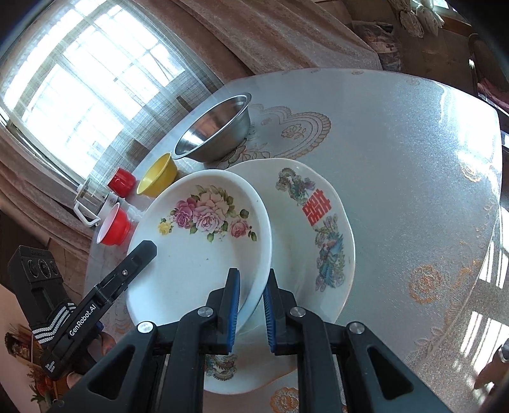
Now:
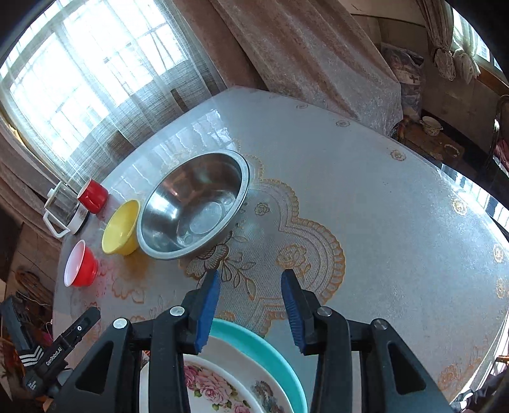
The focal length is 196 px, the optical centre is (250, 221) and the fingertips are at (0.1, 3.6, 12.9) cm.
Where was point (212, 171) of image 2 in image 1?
[226, 113]
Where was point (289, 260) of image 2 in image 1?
[290, 132]
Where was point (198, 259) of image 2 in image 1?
[223, 161]
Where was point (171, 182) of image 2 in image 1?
[199, 125]
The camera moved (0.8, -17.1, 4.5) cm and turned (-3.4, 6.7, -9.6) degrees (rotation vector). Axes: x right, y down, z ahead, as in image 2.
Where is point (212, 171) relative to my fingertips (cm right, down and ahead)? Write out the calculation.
Match in image 1: (226, 113)
Lens distortion: too large to triangulate
Depth by eye ≈ 28.3 cm
Right of the camera ≈ -5.7 cm
Down from the camera ≈ -7.5 cm
From the fingertips = (right, down, depth) − fingertips = (-5.7, -7.5, 28.3) − (0.1, 3.6, 12.9) = (-5.8, -11.1, 15.4) cm
Between the fingers? no
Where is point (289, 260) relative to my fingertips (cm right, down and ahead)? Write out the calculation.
Match in image 1: (290, 132)
Lens distortion: too large to triangulate
Depth by eye ≈ 20.1 cm
Right of the camera = (x − centre x) × depth / focal length = (289 − 250) × 20.1 / 196 = 4.0 cm
Down from the camera = (y − centre y) × depth / focal length = (260 − 221) × 20.1 / 196 = 4.0 cm
From the fingertips = (right, down, depth) − fingertips = (4.0, 4.0, 20.1) − (0.1, 3.6, 12.9) = (3.9, 0.4, 7.2) cm
Between the fingers? no
